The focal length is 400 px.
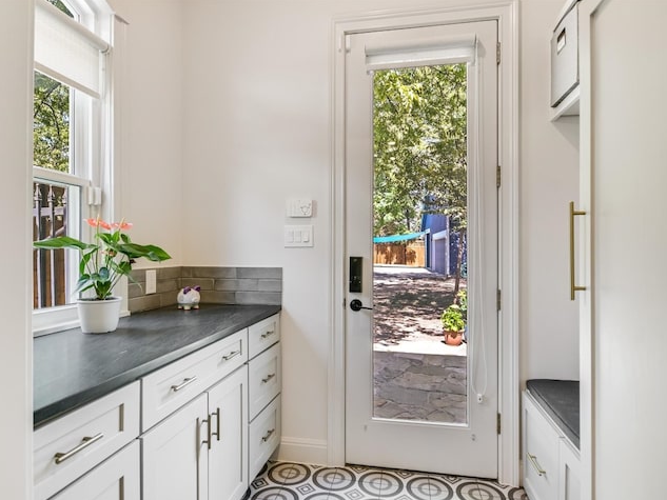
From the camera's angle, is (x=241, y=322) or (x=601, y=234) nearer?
(x=601, y=234)

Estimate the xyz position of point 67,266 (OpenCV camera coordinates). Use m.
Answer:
(-1.12, 0.07, 1.68)

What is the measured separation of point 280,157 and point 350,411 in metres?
1.45

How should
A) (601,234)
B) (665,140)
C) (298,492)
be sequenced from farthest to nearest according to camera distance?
(298,492)
(601,234)
(665,140)

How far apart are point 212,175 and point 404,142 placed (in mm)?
1106

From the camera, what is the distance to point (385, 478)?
6.66 ft

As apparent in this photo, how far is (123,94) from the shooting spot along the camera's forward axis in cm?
189

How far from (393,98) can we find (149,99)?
1.27 metres

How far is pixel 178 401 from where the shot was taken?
1275mm

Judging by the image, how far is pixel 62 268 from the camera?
1.66 m

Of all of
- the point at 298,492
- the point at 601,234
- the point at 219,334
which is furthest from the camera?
the point at 298,492

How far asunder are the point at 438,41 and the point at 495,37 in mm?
280

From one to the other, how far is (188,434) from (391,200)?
1429mm

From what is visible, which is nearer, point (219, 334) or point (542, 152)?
point (219, 334)

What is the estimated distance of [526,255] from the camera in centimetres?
197

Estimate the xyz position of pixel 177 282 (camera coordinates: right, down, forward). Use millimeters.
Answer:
(-901, 189, 2298)

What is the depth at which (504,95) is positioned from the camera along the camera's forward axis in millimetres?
1984

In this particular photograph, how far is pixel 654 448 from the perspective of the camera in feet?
2.83

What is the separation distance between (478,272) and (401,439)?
97 centimetres

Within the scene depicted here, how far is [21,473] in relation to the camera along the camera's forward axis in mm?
667

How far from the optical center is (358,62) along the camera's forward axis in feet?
7.04

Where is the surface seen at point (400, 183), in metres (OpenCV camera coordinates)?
(0.36, -0.35, 2.12)
